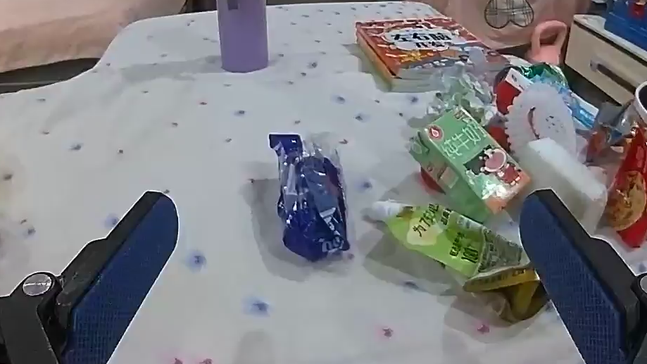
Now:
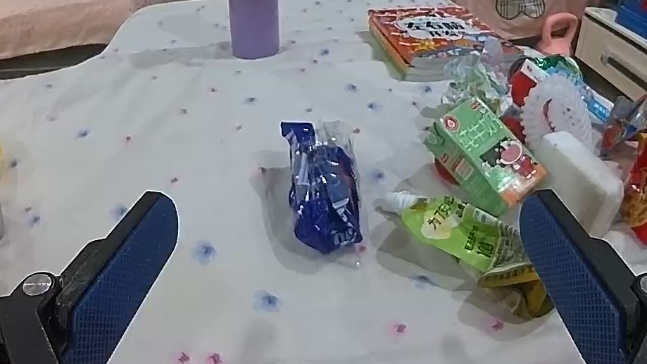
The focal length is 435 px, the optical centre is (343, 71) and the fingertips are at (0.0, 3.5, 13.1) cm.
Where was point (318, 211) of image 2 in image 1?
[305, 220]
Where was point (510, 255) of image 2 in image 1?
[495, 260]
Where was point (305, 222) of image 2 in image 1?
[293, 231]
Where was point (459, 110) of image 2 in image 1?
[443, 119]
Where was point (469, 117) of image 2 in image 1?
[453, 126]
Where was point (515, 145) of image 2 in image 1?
[499, 153]
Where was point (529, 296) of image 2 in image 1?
[514, 299]
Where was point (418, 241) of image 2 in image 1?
[404, 248]
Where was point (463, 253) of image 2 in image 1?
[449, 259]
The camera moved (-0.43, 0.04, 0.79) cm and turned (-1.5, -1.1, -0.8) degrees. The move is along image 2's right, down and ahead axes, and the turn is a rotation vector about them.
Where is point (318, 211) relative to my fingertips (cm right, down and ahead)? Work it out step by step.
Match in image 1: (305, 220)
Lens distortion: small
With the camera's turn undone = (305, 220) rotated by (1.5, 1.1, 0.8) degrees = (312, 207)
Parallax in x = 312 - 318 = -6 px, too small to triangulate
Depth ≈ 26.2 cm
Right of the camera ≈ -1.6 cm
Down from the camera ≈ 8.8 cm
From the fingertips = (right, down, depth) - fingertips = (-1.6, 8.8, 26.2) - (0.0, 3.5, 13.1) = (-1.6, 5.3, 13.1) cm
Would closing now pinch that exact spot? no
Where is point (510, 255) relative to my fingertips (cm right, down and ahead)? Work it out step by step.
Match in image 1: (495, 260)
Lens distortion: too large to triangulate
Depth ≈ 23.8 cm
Right of the camera ≈ 10.4 cm
Down from the camera ≈ 11.5 cm
From the fingertips = (right, down, depth) - fingertips = (10.4, 11.5, 23.8) - (0.0, 3.5, 13.1) = (10.4, 8.0, 10.7) cm
Would closing now pinch that exact spot? no
